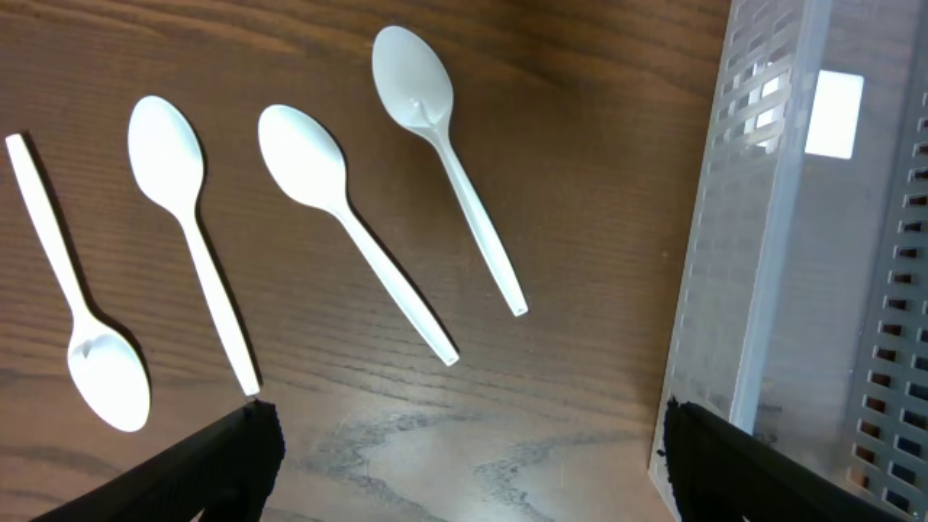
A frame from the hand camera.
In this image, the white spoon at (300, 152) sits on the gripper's left.
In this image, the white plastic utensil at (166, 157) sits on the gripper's left.
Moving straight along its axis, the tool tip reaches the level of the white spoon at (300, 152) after 7.0 in.
